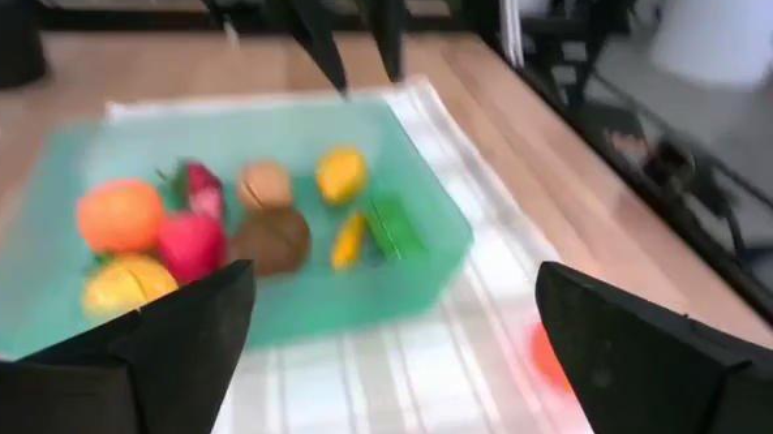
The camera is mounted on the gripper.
Q: Hand placement for shoving the orange pumpkin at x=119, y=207 toward the gripper: right or left side of it, from the camera's view?
A: left
Q: Compared with the right side of the image, does the left side show less or more of the orange pumpkin?
A: more
